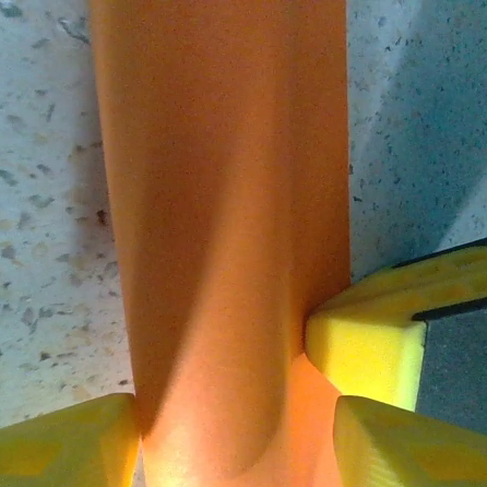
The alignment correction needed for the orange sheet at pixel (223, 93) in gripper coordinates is 3 millimetres to the left and 65 millimetres up.
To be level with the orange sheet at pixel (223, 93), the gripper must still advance 12 millimetres.
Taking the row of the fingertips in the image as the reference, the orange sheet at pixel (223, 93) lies above it.
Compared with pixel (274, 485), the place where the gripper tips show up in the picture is higher.
